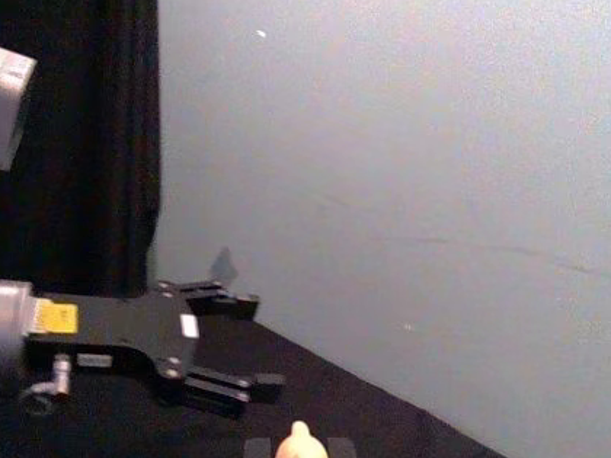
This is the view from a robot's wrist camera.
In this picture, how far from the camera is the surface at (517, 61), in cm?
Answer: 48.8 cm
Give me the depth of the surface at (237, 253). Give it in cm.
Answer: 79.5 cm
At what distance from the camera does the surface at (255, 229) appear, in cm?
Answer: 76.3 cm
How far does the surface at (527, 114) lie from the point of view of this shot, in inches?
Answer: 19.0 in
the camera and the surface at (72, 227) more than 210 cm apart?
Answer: No
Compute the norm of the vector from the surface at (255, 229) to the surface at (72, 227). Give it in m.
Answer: 0.365 m
